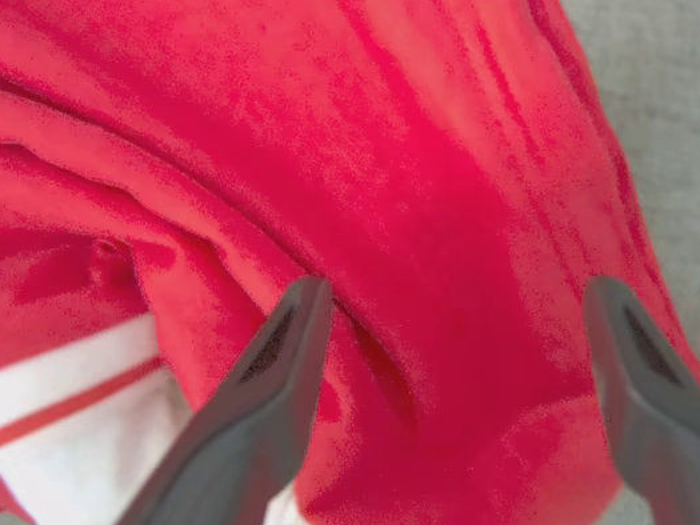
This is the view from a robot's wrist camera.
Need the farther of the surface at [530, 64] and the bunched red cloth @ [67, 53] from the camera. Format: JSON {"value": "bunched red cloth @ [67, 53]"}
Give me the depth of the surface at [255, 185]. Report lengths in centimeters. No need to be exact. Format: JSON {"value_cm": 15}
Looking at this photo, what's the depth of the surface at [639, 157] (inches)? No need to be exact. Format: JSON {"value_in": 5}
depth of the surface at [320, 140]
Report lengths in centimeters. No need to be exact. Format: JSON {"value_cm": 15}
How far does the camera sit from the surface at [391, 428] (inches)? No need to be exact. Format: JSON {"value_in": 6}
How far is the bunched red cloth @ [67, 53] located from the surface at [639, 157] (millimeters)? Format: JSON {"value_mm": 130}
